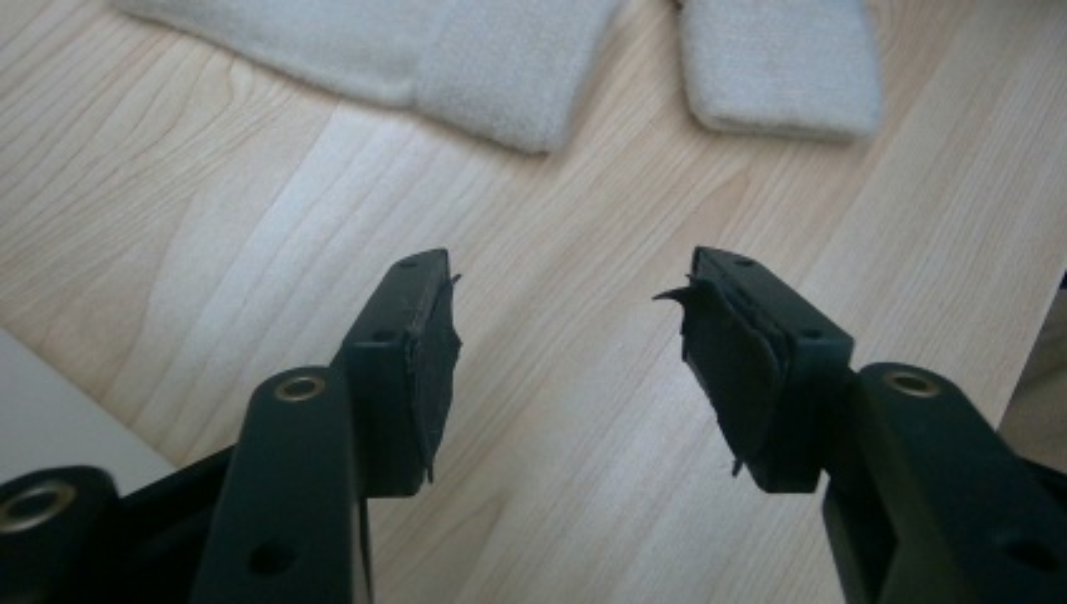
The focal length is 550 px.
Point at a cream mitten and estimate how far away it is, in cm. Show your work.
Pixel: (778, 56)
Opposite edges: (685, 69), (877, 69)
Apparent size = 877 - 685 = 192 px
Actual size ≈ 6.7 cm
Depth = focal length * actual size / apparent size = 550 * 6.7 / 192 = 19.2 cm
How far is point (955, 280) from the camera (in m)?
0.20
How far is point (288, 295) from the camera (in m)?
0.17
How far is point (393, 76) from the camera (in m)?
0.19
